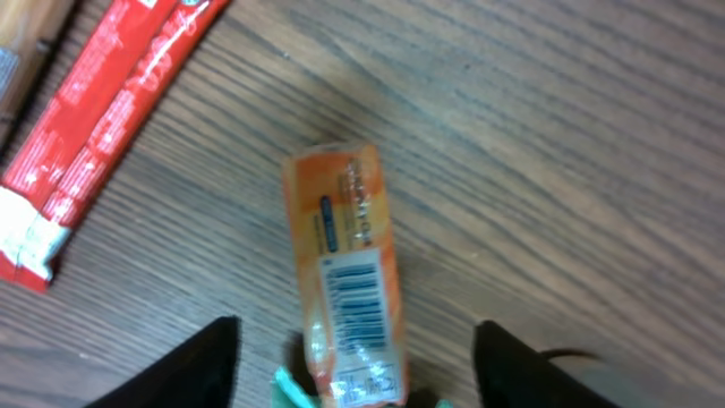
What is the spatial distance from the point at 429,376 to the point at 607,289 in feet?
0.277

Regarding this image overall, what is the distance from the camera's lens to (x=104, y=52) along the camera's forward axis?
4.85 inches

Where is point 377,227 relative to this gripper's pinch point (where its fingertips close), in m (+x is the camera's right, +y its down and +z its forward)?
(0.005, -0.028, 0.002)

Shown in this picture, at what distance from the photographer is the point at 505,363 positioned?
74mm

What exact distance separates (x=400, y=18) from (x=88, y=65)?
0.361 feet

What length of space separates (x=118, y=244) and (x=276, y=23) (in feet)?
0.345

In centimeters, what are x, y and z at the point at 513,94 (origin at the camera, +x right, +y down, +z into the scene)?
(5.9, -4.2, 14.1)

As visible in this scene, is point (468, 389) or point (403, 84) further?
point (468, 389)

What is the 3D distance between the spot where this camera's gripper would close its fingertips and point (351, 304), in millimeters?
9

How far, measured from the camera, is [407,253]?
5.86 inches

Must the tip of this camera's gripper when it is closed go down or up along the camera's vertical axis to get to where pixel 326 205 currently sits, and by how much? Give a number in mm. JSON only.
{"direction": "up", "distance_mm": 34}

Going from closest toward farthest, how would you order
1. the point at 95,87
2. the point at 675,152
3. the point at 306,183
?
the point at 306,183, the point at 95,87, the point at 675,152

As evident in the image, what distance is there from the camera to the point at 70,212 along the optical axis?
0.132 metres

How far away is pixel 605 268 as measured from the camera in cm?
15.3

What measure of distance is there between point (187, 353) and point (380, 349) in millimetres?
49

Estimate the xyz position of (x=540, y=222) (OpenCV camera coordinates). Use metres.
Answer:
(0.074, 0.008, 0.149)

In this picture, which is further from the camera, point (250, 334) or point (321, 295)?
point (250, 334)

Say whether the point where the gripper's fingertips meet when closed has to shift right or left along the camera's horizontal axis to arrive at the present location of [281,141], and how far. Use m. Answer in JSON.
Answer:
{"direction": "left", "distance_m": 0.029}

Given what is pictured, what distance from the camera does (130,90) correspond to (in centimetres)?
12.5

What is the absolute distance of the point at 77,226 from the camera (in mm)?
142

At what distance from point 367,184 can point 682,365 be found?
0.572 feet

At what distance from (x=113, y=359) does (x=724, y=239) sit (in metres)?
0.261

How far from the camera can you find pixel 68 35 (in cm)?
13.0

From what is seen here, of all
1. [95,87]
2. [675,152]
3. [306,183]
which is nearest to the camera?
[306,183]

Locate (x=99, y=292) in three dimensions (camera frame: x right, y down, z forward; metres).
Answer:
(-0.105, 0.036, 0.147)

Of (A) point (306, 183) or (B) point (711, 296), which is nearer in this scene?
(A) point (306, 183)

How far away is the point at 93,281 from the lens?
0.146 meters
